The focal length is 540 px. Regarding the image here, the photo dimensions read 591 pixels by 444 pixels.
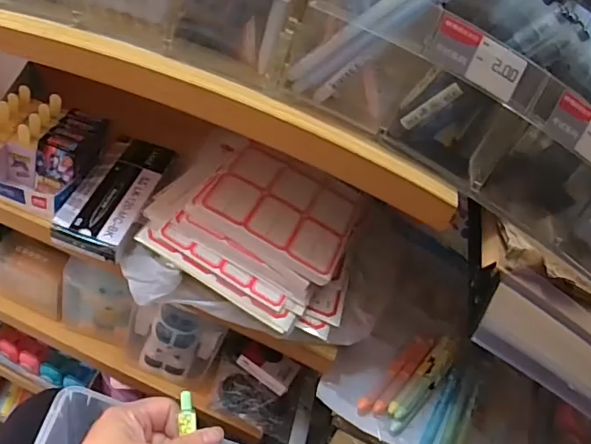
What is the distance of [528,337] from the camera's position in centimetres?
32.9

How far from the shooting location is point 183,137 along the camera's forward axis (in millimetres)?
557

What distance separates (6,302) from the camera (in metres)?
0.607

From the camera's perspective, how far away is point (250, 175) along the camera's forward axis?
0.475 meters

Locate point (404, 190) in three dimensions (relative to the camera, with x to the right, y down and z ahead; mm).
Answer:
(71, -22, 345)

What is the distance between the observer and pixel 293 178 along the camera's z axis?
495 millimetres

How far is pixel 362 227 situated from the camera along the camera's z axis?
57.2 cm

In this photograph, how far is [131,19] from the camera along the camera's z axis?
13.38 inches

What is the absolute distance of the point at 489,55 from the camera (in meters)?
0.289

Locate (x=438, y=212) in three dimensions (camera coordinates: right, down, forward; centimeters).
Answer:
(9.4, -0.9, 34.4)

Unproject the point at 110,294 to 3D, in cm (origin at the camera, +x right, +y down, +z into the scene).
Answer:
(-20.0, 7.7, 56.0)

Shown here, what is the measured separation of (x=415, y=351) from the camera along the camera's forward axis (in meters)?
0.558
